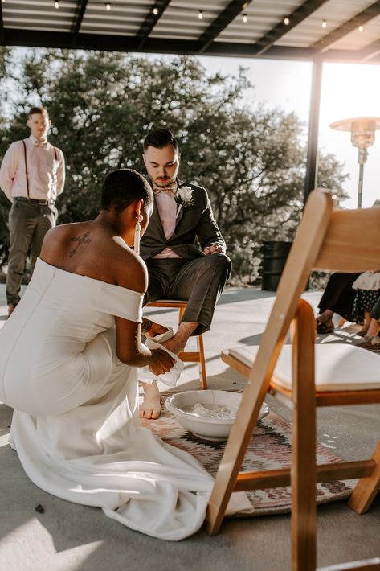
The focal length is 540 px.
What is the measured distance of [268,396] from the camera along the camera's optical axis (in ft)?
9.54

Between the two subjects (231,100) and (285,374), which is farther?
(231,100)

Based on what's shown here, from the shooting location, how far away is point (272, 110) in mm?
11945

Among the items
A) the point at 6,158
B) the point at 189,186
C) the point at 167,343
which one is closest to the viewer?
the point at 167,343

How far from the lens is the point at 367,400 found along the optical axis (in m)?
1.27

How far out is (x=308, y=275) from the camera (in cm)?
113

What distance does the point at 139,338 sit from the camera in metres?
1.84

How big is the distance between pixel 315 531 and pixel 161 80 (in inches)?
440

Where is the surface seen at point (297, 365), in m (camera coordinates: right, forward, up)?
(0.23, 1.17, -0.17)

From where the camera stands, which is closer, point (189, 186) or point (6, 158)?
point (189, 186)

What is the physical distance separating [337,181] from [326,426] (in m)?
11.3

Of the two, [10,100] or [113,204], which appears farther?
[10,100]

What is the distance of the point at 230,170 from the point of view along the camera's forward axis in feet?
37.8

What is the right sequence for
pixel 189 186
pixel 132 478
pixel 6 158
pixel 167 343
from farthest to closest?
pixel 6 158
pixel 189 186
pixel 167 343
pixel 132 478

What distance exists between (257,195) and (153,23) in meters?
6.45

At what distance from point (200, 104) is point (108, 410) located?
1040 cm

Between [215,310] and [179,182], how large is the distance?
9.73ft

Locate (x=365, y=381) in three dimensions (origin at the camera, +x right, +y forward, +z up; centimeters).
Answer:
(42, 130, -23)

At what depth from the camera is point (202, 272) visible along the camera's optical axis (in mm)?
2602

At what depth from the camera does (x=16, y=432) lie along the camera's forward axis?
1918 mm

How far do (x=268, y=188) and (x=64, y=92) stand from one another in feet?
15.5

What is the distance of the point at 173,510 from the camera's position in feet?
4.95

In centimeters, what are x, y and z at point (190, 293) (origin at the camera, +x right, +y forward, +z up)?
(0, 272, -4)
